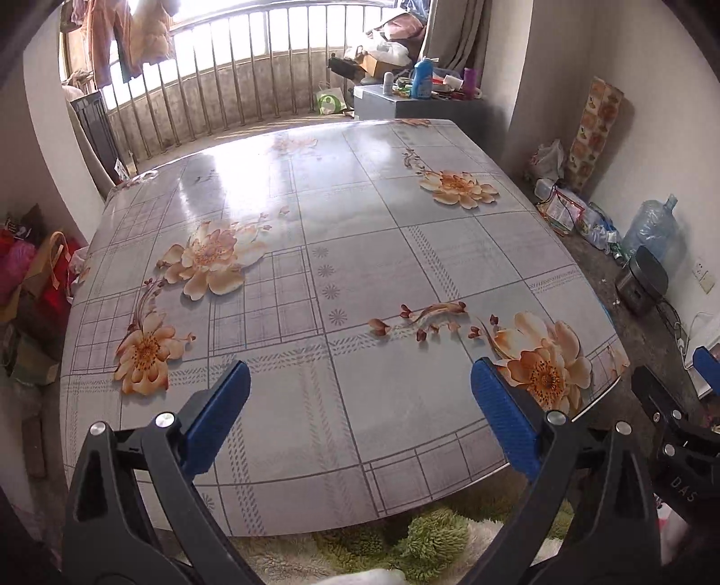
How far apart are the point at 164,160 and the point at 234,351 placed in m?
2.29

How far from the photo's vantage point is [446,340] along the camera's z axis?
0.671 feet

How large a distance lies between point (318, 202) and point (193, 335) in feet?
0.67

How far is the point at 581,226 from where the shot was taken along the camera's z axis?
3.443ft

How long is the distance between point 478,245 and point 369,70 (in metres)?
1.66

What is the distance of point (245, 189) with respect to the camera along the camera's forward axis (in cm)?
33.7

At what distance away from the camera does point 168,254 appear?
0.859ft

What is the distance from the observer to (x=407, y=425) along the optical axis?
0.16 m

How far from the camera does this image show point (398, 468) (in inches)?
5.68

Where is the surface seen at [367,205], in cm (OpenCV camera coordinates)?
(0.7, -9.3, 31.1)

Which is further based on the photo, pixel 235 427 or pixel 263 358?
pixel 263 358

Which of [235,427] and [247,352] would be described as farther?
[247,352]

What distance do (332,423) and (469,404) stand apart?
0.309ft

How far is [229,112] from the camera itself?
1.78 meters

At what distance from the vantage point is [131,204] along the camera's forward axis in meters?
0.34

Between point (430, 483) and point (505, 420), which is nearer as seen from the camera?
point (505, 420)

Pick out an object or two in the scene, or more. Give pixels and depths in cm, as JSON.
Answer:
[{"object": "table", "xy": [360, 216], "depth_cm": 29.8}]

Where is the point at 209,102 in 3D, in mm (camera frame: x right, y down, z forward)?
(-1240, -1498, 1636)
